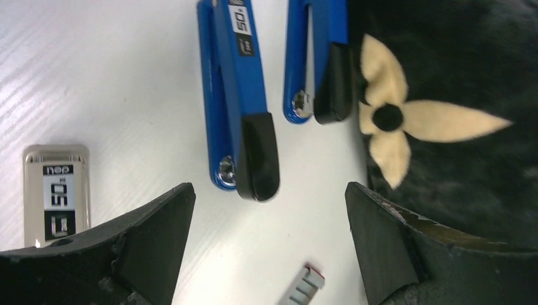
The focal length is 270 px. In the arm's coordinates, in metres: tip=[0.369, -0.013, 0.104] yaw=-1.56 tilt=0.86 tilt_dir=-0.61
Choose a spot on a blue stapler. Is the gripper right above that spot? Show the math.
Blue stapler: at (240, 127)
Spot straight below the gripper: (204, 155)
Offset right in the picture ~ 0.009 m
Offset up in the picture ~ 0.027 m
Picture right, in the arm's axes = (cos(yaw), sin(yaw)) = (cos(-1.56), sin(-1.56)) = (0.011, -1.000)
Picture up, in the arm's axes = (-sin(yaw), cos(yaw)) = (1.000, 0.011)
Move = offset right * picture right + offset up * picture up = 0.009 * (0.011, -1.000) + 0.027 * (1.000, 0.011) = (0.027, -0.009) m
Target = tip + move = (0.369, -0.013) + (0.027, -0.009) = (0.396, -0.022) m
Distance to move = sqrt(0.027**2 + (-0.009)**2) = 0.028 m
Lined up (within 0.02 m)? 0.028 >= 0.02, so no
